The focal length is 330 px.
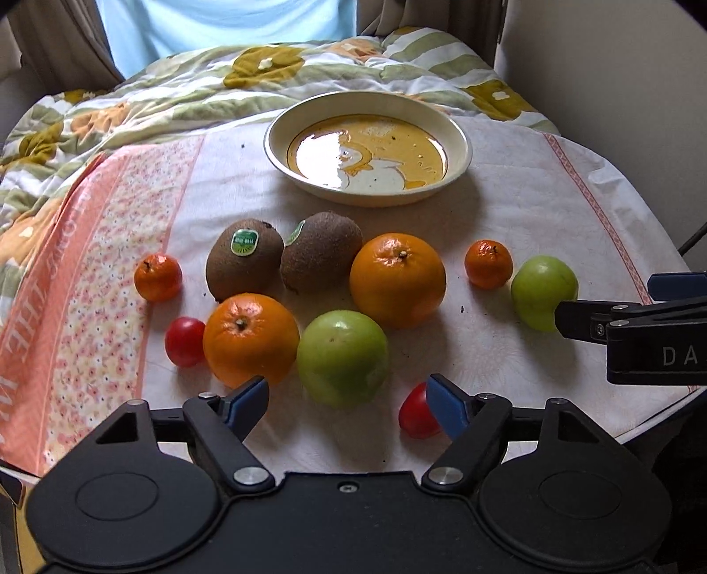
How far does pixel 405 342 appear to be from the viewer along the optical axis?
0.218 m

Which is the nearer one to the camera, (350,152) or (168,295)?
(168,295)

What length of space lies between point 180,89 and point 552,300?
1.116 m

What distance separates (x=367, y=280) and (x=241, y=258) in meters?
0.085

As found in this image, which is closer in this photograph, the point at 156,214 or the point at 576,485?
the point at 576,485

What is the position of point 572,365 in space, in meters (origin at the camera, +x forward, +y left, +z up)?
(0.207, -0.171, -0.045)

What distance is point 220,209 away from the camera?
27.9 centimetres

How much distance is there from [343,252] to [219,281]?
3.33 inches

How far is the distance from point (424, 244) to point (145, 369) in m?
0.215

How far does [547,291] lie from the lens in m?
0.191

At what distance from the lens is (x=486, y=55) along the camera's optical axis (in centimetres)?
103.6

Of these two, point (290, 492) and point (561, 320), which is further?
point (561, 320)

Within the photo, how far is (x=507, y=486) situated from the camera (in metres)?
0.054

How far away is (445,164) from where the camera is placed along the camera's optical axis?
298mm

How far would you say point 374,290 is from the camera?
0.194 metres

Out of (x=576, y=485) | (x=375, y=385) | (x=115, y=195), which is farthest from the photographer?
(x=115, y=195)

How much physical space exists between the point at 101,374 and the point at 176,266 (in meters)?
0.107

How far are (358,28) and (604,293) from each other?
4.581ft

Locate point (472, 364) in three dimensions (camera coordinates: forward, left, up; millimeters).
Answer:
(210, -84, -39)

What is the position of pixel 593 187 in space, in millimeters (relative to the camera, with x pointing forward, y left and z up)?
(314, -313, 152)

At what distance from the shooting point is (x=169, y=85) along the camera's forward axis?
0.800 meters

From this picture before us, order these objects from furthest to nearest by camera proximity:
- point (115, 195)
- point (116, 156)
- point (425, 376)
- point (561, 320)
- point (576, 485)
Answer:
point (116, 156)
point (115, 195)
point (425, 376)
point (561, 320)
point (576, 485)

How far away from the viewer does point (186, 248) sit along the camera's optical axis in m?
0.257
